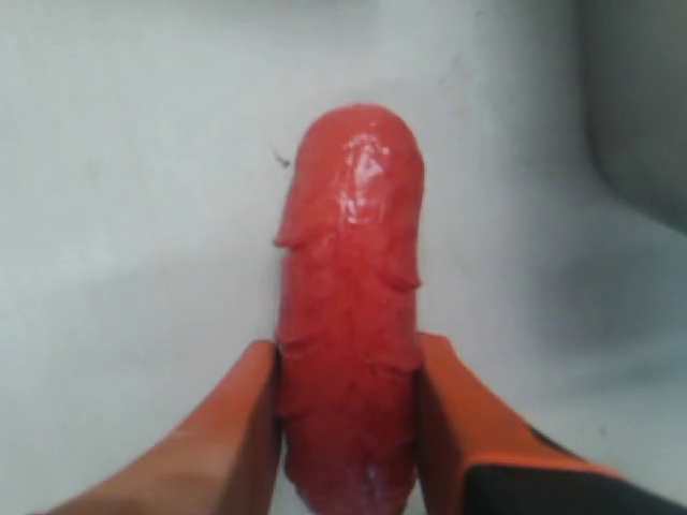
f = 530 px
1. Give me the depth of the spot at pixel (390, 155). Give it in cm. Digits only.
10.2
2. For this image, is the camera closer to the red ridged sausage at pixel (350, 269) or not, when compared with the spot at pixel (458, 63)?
yes
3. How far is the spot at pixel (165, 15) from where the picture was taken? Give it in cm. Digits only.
10.9
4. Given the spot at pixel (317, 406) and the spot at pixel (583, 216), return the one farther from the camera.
spot at pixel (583, 216)
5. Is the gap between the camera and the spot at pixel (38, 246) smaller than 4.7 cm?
no
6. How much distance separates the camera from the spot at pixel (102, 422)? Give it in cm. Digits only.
12.6
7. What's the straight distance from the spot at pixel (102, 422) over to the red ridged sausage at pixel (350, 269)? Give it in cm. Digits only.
7.5
